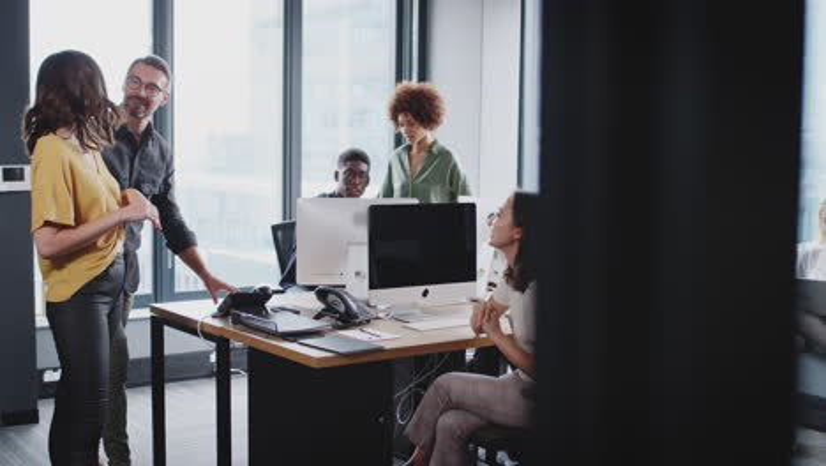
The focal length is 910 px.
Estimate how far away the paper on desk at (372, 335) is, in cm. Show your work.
Edge pixels: (340, 331), (398, 338)
True size across the view ≈ 18.2 cm
Apparent size = sqrt((398 - 340)^2 + (338 - 331)^2) = 58 px
Distance = focal length * true size / apparent size = 910 * 18.2 / 58 = 285.6 cm
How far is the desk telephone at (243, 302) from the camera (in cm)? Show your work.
Edge pixels: (213, 315), (273, 291)
True size across the view ≈ 21.7 cm
Apparent size = sqrt((273 - 213)^2 + (315 - 291)^2) = 65 px
Distance = focal length * true size / apparent size = 910 * 21.7 / 65 = 303.8 cm
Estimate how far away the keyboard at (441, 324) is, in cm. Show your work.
Edge pixels: (408, 327), (468, 320)
True size across the view ≈ 20.1 cm
Apparent size = sqrt((468 - 408)^2 + (327 - 320)^2) = 60 px
Distance = focal length * true size / apparent size = 910 * 20.1 / 60 = 304.9 cm
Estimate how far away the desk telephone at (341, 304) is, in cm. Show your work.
Edge pixels: (314, 294), (376, 315)
True size across the view ≈ 21.8 cm
Apparent size = sqrt((376 - 314)^2 + (315 - 294)^2) = 65 px
Distance = focal length * true size / apparent size = 910 * 21.8 / 65 = 305.2 cm
